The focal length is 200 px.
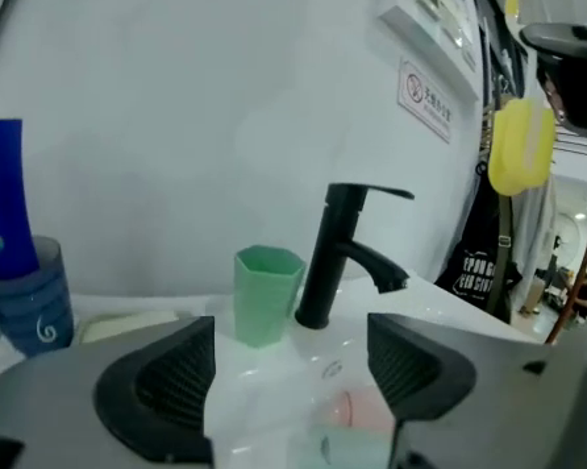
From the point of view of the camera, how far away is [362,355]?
0.766ft

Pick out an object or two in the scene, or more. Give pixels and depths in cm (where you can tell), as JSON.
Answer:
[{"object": "green cup", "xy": [269, 294], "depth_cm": 17.2}, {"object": "teal cup", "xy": [344, 460]}, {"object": "blue cup", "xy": [28, 302]}]

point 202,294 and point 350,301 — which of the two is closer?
point 202,294

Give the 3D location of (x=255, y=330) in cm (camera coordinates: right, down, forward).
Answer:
(-3.7, 9.6, 18.8)

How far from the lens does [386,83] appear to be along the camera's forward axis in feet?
0.97

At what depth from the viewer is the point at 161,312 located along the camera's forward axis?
17.4 cm

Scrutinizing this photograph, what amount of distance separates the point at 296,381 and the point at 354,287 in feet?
0.67

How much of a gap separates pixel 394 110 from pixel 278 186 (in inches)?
11.36

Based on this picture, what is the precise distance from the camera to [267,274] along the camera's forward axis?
16.4 centimetres

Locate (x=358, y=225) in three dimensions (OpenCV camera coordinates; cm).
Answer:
(12.4, -1.5, 36.6)

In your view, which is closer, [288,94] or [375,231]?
[288,94]

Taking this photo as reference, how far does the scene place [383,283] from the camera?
149mm

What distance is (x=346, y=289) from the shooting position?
1.133 feet

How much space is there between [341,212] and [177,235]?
20.4 centimetres

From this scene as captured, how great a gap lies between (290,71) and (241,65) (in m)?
0.07

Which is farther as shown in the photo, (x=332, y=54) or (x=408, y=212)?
(x=408, y=212)

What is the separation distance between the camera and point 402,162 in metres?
0.37

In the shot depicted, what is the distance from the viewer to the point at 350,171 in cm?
32.2
